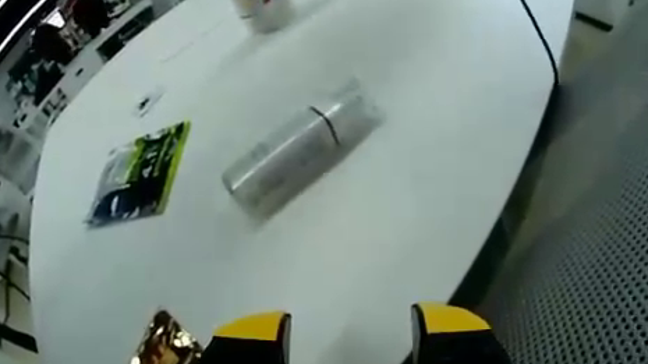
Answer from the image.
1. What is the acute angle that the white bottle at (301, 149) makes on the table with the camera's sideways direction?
36 degrees
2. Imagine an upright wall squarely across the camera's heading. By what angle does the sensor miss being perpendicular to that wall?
38 degrees
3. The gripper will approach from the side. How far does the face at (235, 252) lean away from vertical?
90 degrees
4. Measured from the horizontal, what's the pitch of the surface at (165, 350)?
0 degrees
